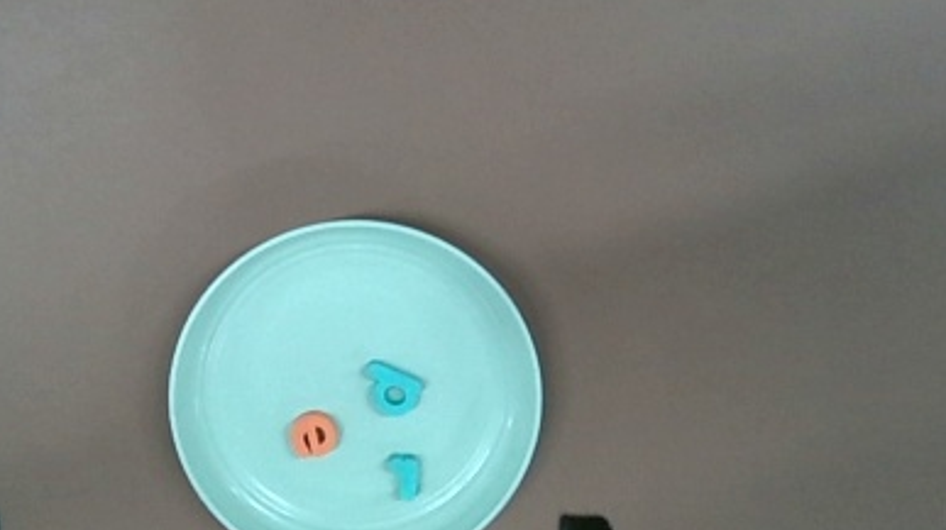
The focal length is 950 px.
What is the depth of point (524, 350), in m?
0.500
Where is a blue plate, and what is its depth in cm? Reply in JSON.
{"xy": [336, 311], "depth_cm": 51.7}
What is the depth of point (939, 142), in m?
0.502
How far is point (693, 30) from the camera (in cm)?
49.7
